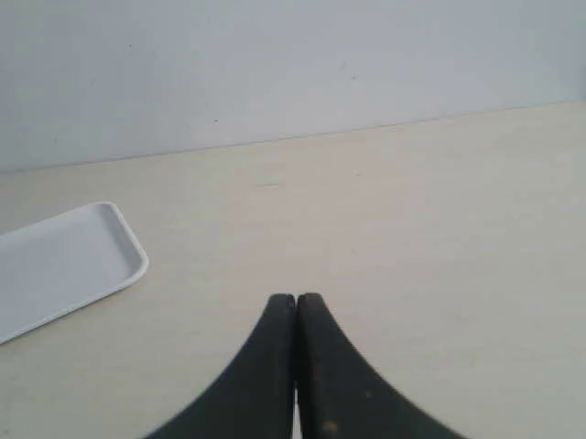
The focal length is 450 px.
How far do I shift left or right to line up with the white tray seen at (59, 265), in millimetres? Just the number. Use signs: + is left.
+240
So how far away from us is the white tray seen at (59, 265) in this picture, in millimetres? Just the number.
476
